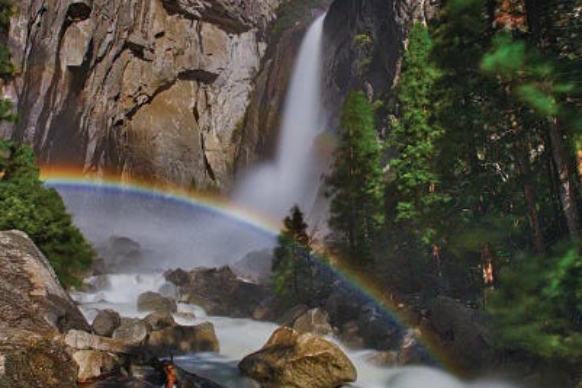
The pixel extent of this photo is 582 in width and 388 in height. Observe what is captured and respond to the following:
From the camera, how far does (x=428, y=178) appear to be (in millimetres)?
21982

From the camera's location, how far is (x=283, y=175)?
56022mm

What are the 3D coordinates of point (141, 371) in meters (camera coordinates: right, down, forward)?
(-3.36, 3.95, 11.02)

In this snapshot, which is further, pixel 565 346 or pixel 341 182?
pixel 341 182

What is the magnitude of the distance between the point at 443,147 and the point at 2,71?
717 inches

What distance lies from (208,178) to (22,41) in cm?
2513

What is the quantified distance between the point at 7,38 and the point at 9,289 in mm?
28716

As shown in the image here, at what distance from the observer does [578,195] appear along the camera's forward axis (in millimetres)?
13740

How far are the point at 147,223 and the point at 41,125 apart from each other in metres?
18.3

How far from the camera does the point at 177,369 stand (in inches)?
469

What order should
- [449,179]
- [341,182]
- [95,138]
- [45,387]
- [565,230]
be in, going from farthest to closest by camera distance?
[95,138]
[341,182]
[449,179]
[565,230]
[45,387]

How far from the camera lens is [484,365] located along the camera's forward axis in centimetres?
1446

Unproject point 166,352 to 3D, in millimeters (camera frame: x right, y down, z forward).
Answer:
(-4102, 5143, 16125)

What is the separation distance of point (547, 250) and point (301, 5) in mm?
68646

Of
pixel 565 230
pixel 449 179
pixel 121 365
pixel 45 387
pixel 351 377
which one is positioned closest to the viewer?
pixel 45 387

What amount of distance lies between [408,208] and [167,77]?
36.8m

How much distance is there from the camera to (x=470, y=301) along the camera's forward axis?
21.7m

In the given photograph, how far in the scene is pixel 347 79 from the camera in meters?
50.9

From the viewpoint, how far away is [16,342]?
353 inches

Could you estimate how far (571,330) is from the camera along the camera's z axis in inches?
444

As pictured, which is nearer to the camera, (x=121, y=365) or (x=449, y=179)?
(x=121, y=365)

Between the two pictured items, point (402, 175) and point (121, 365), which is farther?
point (402, 175)

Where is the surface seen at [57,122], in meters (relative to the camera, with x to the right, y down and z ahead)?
(-19.92, -6.05, 41.08)
